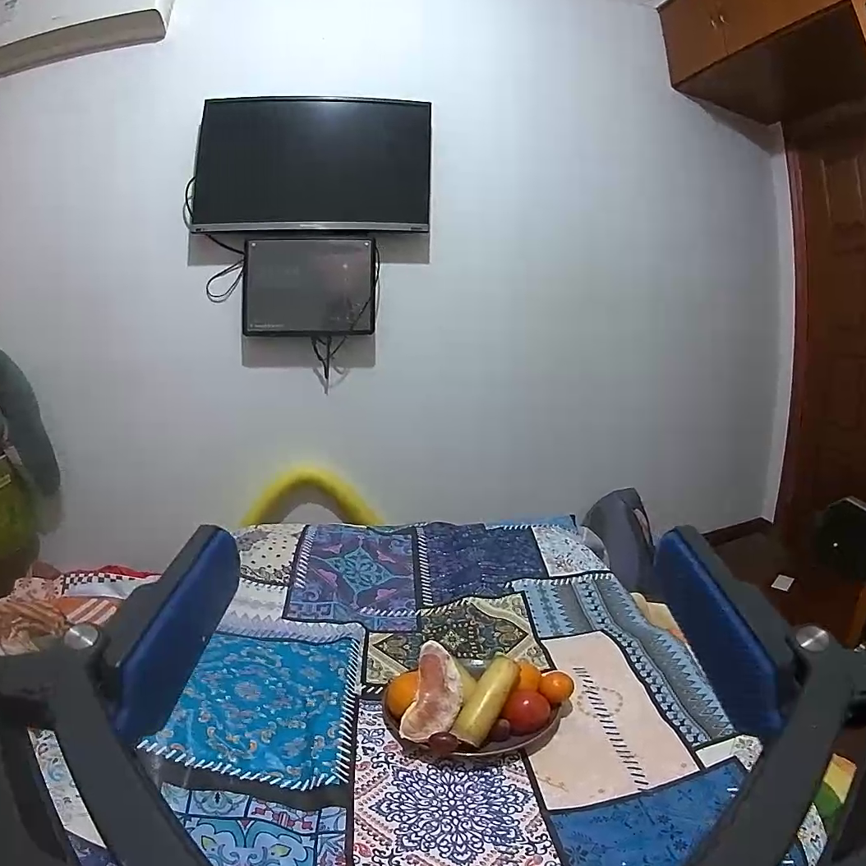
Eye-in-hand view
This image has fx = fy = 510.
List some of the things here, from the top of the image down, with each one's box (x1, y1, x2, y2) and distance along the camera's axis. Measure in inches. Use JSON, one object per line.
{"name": "black flat-screen television", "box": [191, 97, 431, 233], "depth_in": 53.3}
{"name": "small black monitor", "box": [242, 237, 376, 337], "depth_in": 55.3}
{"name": "peeled pomelo segment", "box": [399, 641, 463, 743], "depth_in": 16.7}
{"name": "fruit plate", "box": [380, 659, 569, 760], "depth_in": 15.8}
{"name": "orange fruit", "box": [514, 661, 541, 691], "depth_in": 19.0}
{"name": "orange fruit", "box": [537, 670, 574, 707], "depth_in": 18.2}
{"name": "orange fruit", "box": [385, 670, 419, 719], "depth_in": 17.8}
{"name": "red tomato", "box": [501, 689, 551, 735], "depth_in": 16.9}

